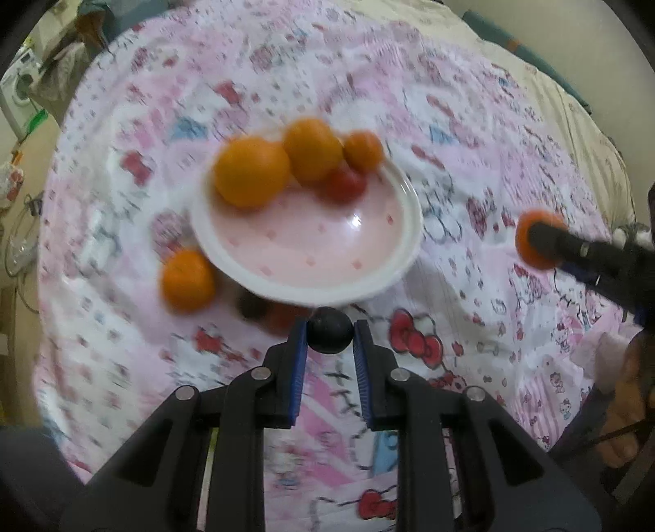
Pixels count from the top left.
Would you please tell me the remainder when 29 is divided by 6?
The remainder is 5
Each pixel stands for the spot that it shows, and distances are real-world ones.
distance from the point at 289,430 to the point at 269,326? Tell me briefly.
Somewhere around 79 mm.
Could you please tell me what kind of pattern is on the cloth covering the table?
Cartoon characters and red bows
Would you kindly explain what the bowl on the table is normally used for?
It is normally used for holding or serving food.
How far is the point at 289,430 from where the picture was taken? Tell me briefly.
Somewhere near 146 mm.
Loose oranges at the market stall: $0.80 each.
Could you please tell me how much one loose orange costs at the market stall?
$0.80 each
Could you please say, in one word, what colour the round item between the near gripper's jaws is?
Black
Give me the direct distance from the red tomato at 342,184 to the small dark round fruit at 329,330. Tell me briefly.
Around 147 mm.
